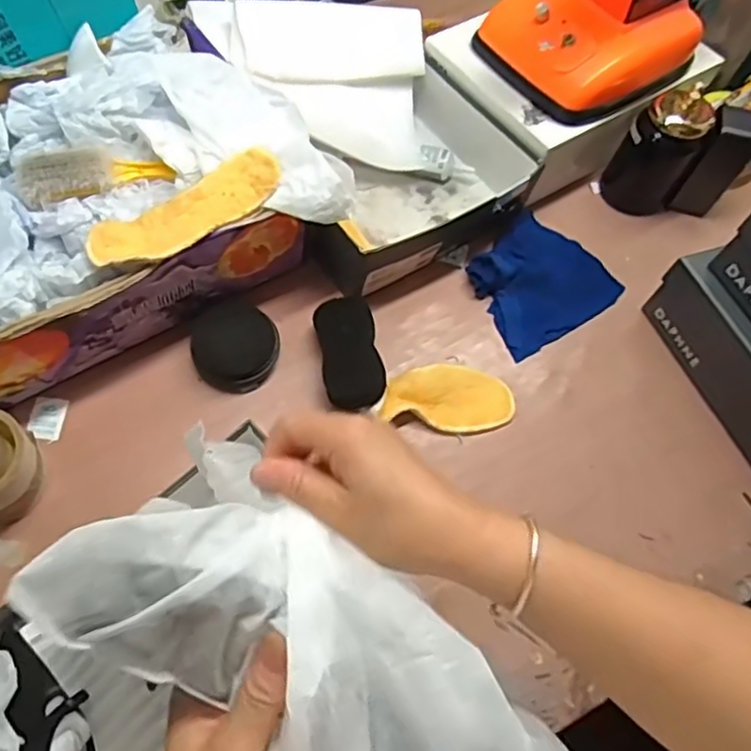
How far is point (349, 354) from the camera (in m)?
0.687
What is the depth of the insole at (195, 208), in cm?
64.9
